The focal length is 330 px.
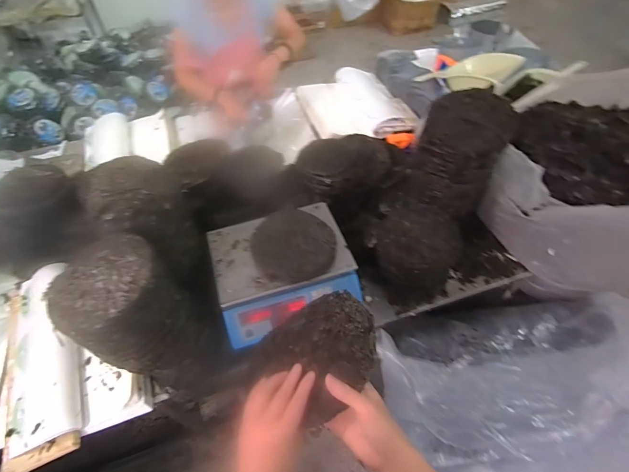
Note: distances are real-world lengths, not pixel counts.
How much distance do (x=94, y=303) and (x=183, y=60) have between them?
114.0 centimetres

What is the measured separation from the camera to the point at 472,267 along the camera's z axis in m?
1.037

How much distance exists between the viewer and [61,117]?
73.58 inches

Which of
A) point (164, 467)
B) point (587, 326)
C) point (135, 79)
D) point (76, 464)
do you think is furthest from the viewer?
point (135, 79)

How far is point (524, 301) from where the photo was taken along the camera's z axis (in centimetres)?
112.5

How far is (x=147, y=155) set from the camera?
4.189ft

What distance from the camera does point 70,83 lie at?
6.741 feet

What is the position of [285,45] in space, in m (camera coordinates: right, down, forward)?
(-0.117, -0.746, 1.344)

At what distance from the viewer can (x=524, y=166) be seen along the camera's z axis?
88.3 centimetres

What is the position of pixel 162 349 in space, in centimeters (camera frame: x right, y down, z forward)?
(-31.5, 23.4, 66.5)

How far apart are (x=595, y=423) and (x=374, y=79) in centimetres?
144.0

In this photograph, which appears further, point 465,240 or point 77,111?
point 77,111

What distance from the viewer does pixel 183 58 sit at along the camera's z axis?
1330 mm

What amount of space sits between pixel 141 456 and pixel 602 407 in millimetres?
1513

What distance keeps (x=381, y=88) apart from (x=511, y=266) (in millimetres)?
941

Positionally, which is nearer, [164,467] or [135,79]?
[164,467]

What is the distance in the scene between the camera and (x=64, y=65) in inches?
85.07

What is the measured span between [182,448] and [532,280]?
1.461 metres

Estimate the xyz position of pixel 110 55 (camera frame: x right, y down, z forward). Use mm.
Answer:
(-1370, -1198, 2198)

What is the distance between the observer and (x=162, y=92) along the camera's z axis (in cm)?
226.7

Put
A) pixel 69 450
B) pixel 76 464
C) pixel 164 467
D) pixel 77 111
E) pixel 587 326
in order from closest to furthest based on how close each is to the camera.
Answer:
pixel 69 450, pixel 587 326, pixel 76 464, pixel 164 467, pixel 77 111

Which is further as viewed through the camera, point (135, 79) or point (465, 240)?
point (135, 79)

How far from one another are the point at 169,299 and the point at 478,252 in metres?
0.905
